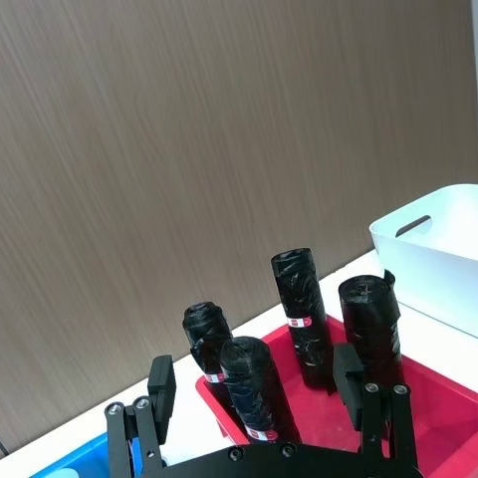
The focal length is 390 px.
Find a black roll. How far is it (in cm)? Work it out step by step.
Location: (252, 380)
Opposite edges: (232, 401), (281, 385)
Size in pixels = √((281 − 232)² + (401 − 385)²) = 52 px
Real size ≈ 4.1 cm
Depth = focal length × real size / size in pixels = 390 × 4.1 / 52 = 30.7 cm
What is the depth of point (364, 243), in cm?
72.9
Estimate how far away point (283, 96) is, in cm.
59.5
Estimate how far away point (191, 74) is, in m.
0.530
